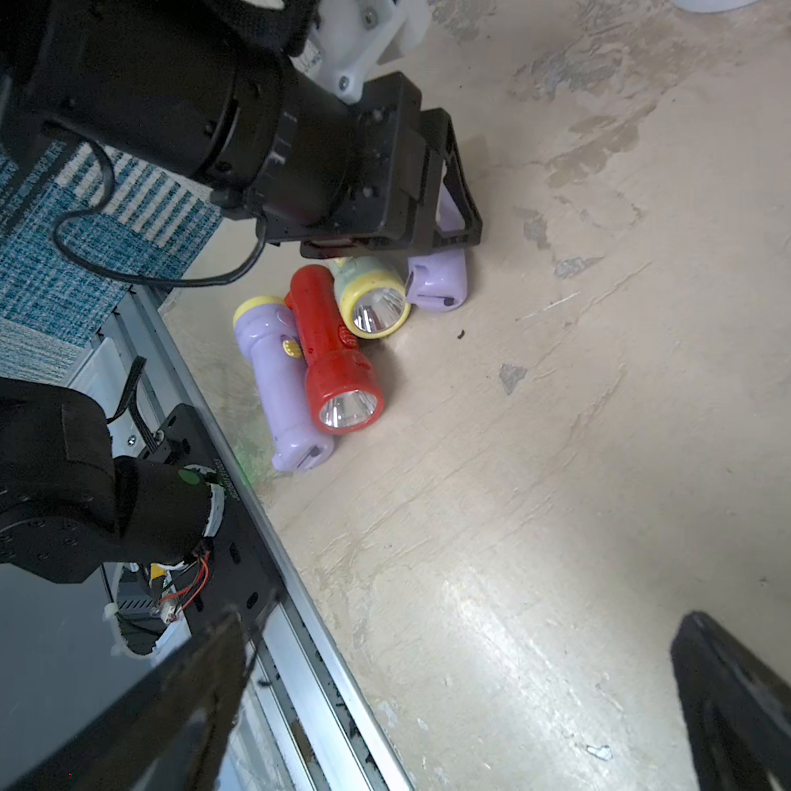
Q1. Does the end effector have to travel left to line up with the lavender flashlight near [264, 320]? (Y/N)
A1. Y

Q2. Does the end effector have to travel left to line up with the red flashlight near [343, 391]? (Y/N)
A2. Y

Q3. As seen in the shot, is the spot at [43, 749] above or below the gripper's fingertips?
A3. below

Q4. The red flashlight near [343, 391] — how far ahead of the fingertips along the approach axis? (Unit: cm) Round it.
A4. ~18 centimetres

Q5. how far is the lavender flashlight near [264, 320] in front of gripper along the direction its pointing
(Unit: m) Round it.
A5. ~0.24 metres

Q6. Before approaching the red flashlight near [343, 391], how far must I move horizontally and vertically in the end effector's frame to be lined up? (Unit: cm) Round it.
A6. 7 centimetres left; 3 centimetres down

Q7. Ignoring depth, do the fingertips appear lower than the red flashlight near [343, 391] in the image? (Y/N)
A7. Y

